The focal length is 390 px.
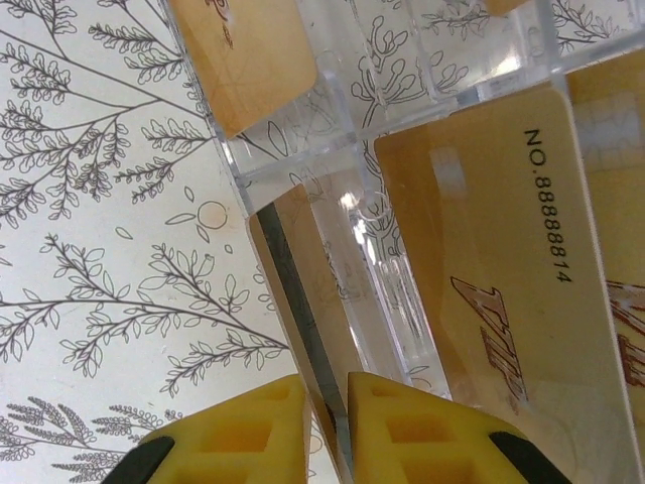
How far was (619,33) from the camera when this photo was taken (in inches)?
4.92

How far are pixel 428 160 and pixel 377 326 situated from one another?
72 mm

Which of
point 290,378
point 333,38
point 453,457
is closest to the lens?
point 453,457

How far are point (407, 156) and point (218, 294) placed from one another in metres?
0.077

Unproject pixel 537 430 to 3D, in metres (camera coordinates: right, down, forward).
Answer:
(0.048, 0.043, 0.088)

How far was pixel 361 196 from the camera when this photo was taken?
127 millimetres

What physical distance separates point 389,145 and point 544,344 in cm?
5.2

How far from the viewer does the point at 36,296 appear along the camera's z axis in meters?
0.123

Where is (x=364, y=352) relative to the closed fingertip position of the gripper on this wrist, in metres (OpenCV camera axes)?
(0.012, 0.003, 0.044)

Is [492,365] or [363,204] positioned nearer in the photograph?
[492,365]

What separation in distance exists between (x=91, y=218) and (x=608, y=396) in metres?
0.136

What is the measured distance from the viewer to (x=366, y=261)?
0.131m

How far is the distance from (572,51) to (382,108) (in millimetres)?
65

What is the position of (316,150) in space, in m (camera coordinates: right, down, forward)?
(-0.003, -0.028, 0.123)

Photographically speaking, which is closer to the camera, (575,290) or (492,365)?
(575,290)

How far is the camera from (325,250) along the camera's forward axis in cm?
12.7

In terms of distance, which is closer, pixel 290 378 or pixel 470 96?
pixel 290 378

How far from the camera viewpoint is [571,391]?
0.074 meters

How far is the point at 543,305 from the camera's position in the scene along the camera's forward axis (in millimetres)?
68

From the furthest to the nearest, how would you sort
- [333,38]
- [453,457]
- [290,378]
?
[333,38], [290,378], [453,457]

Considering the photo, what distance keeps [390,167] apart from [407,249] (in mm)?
22

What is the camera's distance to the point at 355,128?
122 millimetres

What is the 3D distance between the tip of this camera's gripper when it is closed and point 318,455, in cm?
6.6

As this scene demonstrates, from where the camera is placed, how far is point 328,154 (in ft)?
0.404

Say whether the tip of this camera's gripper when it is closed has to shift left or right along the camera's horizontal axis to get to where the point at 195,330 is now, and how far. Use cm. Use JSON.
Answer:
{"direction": "left", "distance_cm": 4.4}

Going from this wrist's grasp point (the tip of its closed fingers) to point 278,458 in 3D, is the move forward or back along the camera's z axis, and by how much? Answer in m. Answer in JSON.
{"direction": "back", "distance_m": 0.035}

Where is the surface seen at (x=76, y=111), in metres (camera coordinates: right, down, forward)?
(-0.073, -0.038, 0.113)
